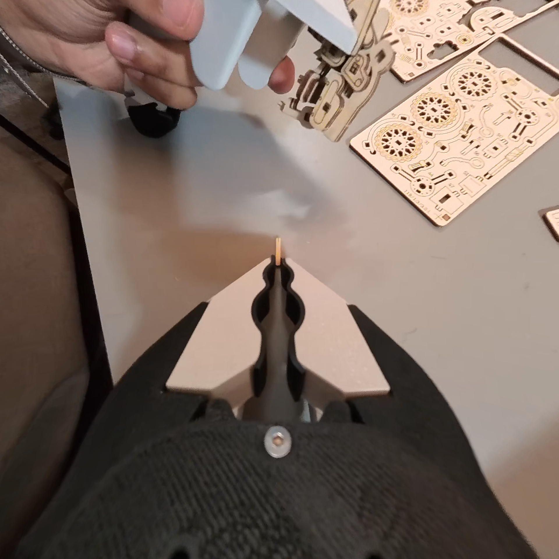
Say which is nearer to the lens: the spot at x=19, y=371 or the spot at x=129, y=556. spot at x=129, y=556
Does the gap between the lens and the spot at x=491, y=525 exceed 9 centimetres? No
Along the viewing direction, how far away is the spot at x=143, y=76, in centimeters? 13.8
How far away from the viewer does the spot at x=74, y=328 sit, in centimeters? 14.9
